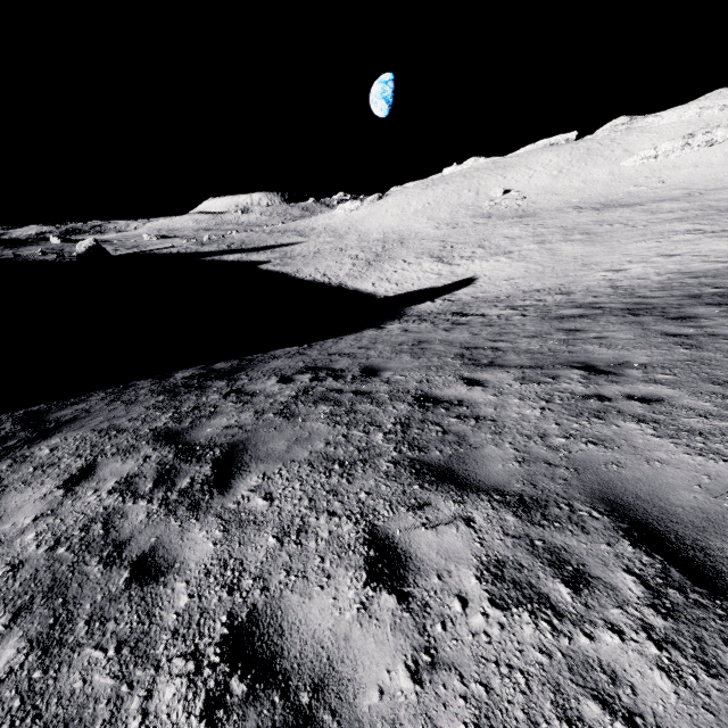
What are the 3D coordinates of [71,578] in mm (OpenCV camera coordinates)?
(-2406, 1761, 2990)

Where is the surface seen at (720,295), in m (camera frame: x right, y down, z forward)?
(10.68, -2.06, 10.91)

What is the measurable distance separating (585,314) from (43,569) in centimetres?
1354

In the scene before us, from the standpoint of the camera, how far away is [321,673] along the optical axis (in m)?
2.09

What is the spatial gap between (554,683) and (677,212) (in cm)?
4572

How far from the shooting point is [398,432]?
4.73m

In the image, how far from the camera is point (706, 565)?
2.33 m

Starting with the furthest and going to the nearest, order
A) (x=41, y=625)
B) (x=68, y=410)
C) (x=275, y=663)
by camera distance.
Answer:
(x=68, y=410) → (x=41, y=625) → (x=275, y=663)

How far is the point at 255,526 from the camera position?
130 inches

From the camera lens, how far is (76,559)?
319cm

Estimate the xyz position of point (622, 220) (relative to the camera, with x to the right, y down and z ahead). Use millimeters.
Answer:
(25505, -14182, 35875)

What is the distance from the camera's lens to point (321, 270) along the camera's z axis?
4556cm

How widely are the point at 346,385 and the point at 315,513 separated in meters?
3.97

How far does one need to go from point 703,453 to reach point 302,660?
12.9 ft

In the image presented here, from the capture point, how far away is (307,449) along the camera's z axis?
14.8 feet

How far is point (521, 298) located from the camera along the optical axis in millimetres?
20344

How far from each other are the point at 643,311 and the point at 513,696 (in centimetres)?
1186

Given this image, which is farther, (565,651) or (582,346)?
(582,346)

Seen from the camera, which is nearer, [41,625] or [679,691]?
[679,691]

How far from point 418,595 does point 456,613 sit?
269 millimetres

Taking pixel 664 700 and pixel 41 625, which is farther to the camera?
pixel 41 625

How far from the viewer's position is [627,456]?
359 cm

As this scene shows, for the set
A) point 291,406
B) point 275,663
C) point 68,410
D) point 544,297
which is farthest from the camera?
point 544,297
